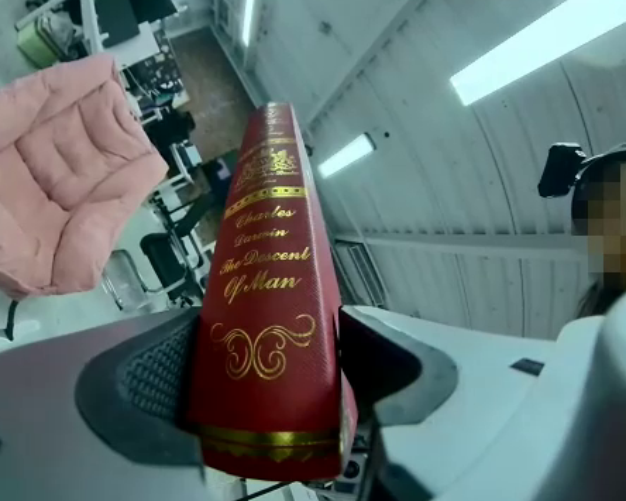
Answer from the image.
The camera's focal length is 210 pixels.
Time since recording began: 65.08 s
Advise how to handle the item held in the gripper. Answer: Keep a firm but gentle grip on the book's sides so its cover isn't scratched or dented.
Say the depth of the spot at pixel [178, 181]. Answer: Maybe 2.8 m.
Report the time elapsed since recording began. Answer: 65.08 s
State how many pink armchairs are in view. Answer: There is one pink armchair.
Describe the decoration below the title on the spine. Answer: It is a gold ornament of curling, symmetrical scrolls.
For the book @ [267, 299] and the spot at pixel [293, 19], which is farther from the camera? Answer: The spot at pixel [293, 19], by depth.
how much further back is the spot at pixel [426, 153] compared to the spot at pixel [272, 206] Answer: My estimate is 1.7 m.
